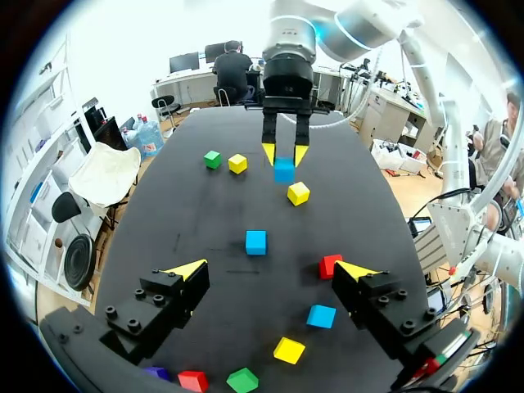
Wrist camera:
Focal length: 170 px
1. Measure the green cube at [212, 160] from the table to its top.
About 3.0cm.
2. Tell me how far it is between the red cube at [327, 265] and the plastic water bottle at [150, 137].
About 205.8cm.
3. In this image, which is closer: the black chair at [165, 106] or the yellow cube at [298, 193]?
The yellow cube.
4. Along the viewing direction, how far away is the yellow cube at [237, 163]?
About 37.2cm.
